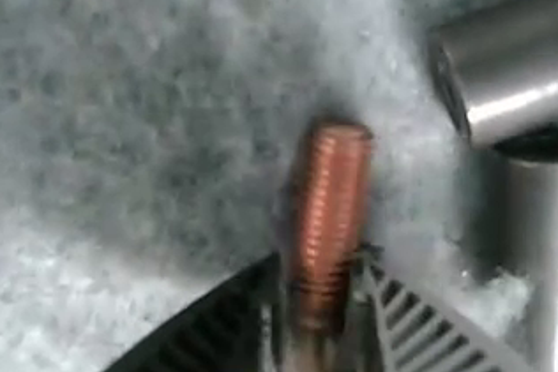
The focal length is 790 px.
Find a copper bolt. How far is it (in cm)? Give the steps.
Pixel: (338, 166)
Edge pixels: (313, 331), (345, 122)
Span in the image = √((345 − 313)² + (331 − 122)²) = 211 px
True span ≈ 3.2 cm
Depth = focal length × true span ÷ span in the image = 790 × 3.2 ÷ 211 = 12.0 cm
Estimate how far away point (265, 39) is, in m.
0.11
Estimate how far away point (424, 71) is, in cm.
11.6
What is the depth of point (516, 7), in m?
0.11
